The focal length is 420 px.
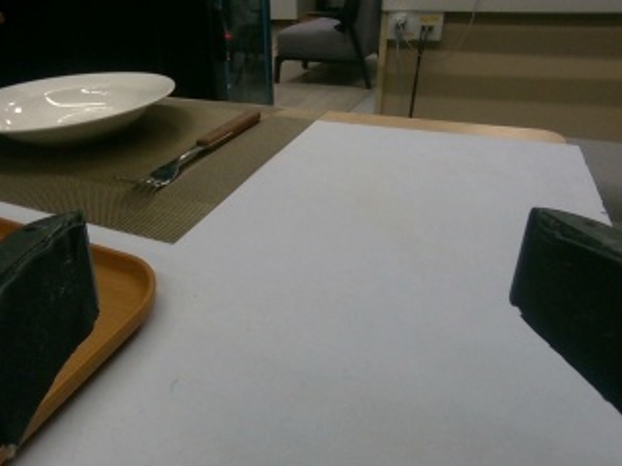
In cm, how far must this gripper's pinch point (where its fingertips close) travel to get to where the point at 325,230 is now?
15.0

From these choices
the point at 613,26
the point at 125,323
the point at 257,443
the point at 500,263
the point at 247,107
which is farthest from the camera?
the point at 613,26

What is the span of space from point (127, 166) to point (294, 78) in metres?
3.551

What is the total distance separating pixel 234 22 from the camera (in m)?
1.668

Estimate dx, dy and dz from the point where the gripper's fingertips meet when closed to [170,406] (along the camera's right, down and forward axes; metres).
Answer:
(-0.052, 0.059, 0.042)

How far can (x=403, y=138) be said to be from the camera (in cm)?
39.8

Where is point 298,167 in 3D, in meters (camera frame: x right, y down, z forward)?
(-0.011, -0.053, 0.343)

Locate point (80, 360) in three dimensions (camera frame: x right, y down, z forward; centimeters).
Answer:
(-9.6, 5.3, 16.7)

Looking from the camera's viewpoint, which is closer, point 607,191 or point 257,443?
point 257,443

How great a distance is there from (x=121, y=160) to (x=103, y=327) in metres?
0.221

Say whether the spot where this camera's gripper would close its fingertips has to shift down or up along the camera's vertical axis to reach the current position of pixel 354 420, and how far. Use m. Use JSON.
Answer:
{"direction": "down", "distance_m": 0.060}

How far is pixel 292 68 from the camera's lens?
12.592ft

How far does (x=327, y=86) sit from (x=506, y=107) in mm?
2192

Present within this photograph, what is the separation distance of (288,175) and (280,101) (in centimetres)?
284.4

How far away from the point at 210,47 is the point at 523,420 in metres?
1.617

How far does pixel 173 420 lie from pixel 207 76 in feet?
5.202

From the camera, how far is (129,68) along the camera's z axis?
53.33 inches

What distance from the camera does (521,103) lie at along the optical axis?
1.409m

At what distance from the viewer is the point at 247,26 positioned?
5.896 ft

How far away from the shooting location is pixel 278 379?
0.547 ft

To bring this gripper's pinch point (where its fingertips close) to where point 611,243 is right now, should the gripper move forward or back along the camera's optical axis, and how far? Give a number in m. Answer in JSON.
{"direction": "back", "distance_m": 0.038}

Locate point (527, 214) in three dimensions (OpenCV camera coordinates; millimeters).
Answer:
(135, -12, 278)

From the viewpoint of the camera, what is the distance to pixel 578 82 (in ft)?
4.397

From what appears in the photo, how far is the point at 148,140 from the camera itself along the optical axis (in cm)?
40.2

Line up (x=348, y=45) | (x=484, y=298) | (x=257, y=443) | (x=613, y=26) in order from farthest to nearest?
1. (x=348, y=45)
2. (x=613, y=26)
3. (x=484, y=298)
4. (x=257, y=443)

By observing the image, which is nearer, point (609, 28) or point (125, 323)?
point (125, 323)

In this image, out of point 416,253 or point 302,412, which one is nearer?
point 302,412
